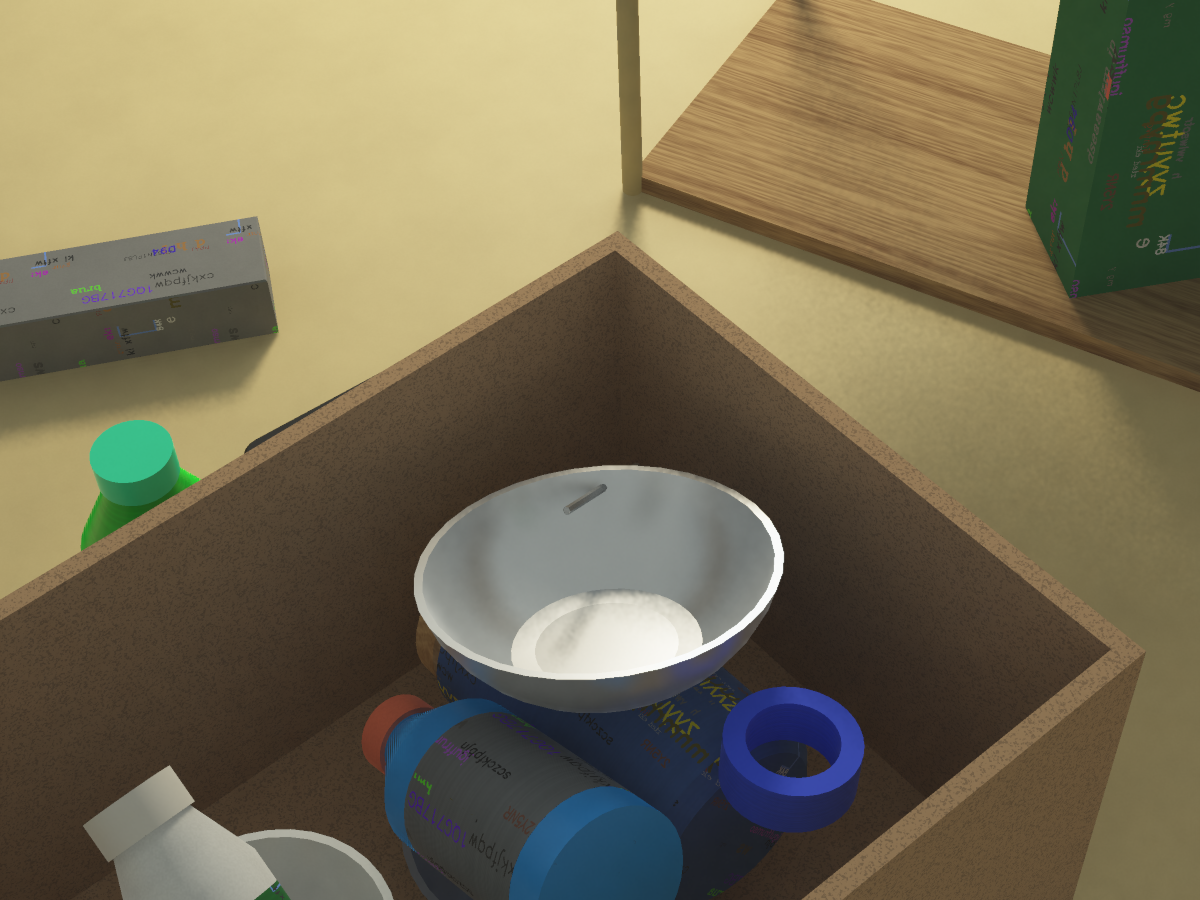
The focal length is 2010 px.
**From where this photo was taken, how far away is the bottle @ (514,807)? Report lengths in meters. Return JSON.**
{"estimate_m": 0.647}

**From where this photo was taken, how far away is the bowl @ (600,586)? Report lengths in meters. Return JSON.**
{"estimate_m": 0.738}

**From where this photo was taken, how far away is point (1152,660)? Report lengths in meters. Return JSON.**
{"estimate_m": 0.836}

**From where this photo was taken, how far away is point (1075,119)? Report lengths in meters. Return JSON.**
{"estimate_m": 0.913}

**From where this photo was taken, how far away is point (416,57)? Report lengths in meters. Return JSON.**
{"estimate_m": 1.115}

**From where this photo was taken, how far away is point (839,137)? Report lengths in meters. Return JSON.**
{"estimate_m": 1.043}

